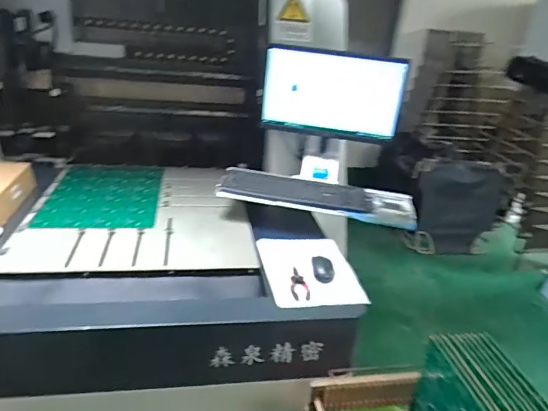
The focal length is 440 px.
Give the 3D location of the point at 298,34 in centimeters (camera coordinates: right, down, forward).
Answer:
(9.7, -66.3, 169.9)

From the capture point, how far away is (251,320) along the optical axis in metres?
1.001

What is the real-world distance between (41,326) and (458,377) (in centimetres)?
84.0

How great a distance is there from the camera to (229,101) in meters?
2.121

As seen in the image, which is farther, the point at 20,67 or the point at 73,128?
the point at 73,128

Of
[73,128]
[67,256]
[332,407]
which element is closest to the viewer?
[332,407]

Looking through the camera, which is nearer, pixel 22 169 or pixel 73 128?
pixel 22 169

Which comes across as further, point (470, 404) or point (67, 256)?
point (67, 256)

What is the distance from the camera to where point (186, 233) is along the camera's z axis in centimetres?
127.2

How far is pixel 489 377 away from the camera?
0.826 m

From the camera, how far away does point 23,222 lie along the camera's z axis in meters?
1.244

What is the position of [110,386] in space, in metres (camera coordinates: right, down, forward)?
(-0.370, 0.408, 0.986)

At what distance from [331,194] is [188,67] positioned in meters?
1.046

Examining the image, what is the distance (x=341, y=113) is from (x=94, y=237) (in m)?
0.830

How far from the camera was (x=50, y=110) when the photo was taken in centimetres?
176.8

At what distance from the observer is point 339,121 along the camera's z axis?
141.5 cm

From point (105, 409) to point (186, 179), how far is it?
824 mm

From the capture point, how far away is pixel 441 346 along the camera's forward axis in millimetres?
892

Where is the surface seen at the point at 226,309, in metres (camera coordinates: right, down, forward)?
(-0.110, 0.243, 1.019)

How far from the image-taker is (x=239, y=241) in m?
1.260

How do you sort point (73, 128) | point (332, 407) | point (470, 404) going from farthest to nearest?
point (73, 128)
point (332, 407)
point (470, 404)

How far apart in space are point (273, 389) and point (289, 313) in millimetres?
307

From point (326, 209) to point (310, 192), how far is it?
0.081 m
